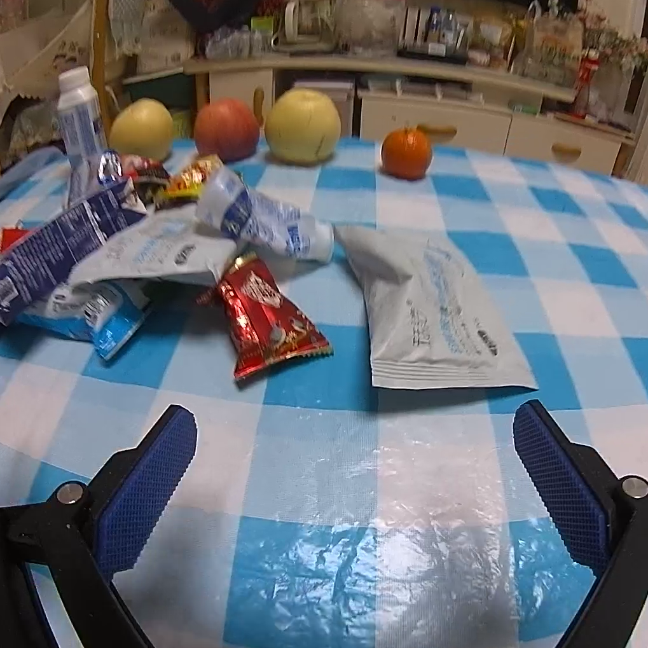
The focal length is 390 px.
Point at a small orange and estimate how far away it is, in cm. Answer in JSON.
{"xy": [407, 154], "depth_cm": 36.2}
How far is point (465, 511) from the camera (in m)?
0.145
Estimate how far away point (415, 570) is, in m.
0.125
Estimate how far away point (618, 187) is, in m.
0.442
